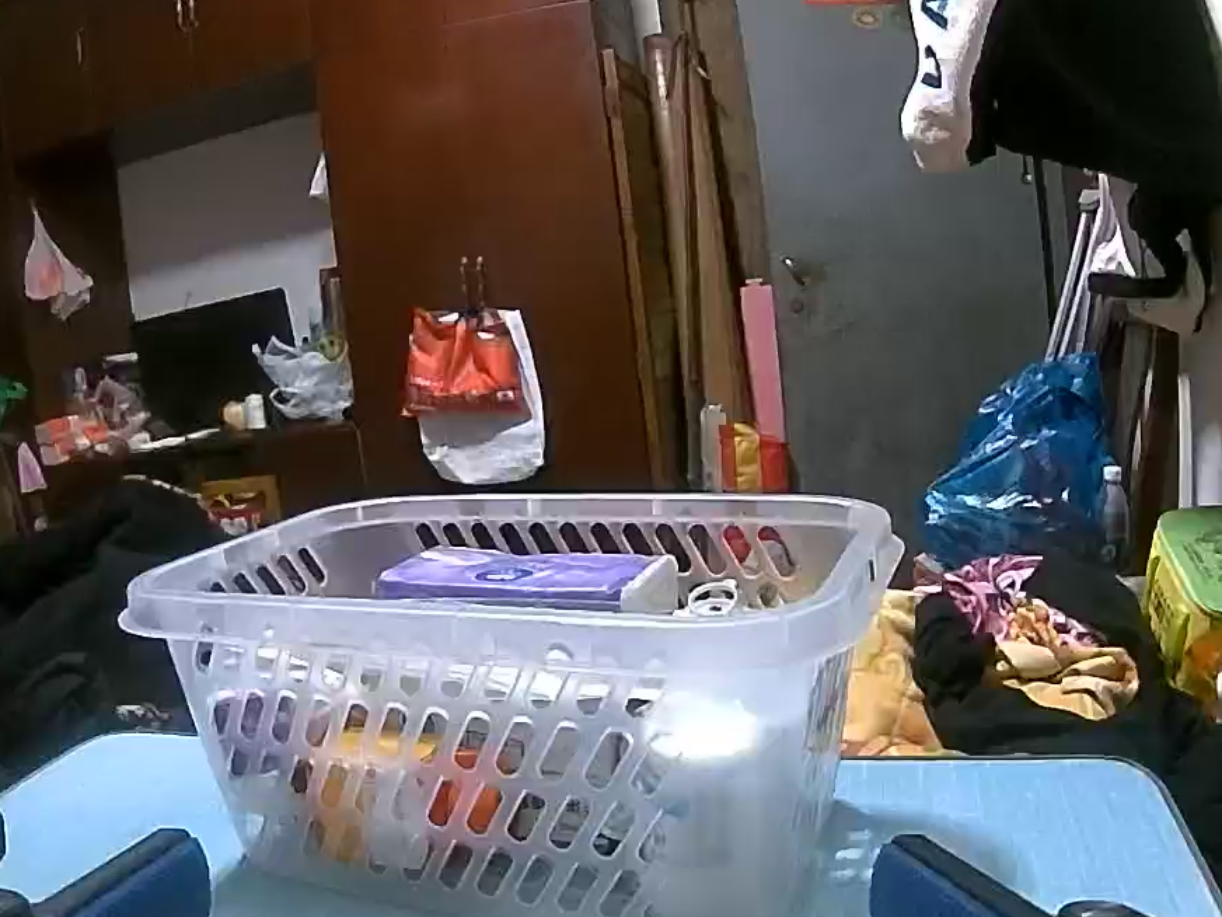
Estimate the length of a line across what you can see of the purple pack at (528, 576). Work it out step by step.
Physical span ≈ 13.1 cm
Endpoints: (384, 569), (679, 585)
Span in pixels = √((679 − 384)² + (585 − 569)²) = 295 px
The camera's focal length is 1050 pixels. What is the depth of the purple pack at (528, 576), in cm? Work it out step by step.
Depth = focal length × physical span ÷ span in pixels = 1050 × 13.1 ÷ 295 = 46.6 cm
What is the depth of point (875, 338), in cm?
261.8
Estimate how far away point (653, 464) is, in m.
2.60
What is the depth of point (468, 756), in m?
0.35
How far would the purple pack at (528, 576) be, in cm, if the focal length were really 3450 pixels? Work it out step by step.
Depth = focal length × physical span ÷ span in pixels = 3450 × 13.1 ÷ 295 = 153.2 cm
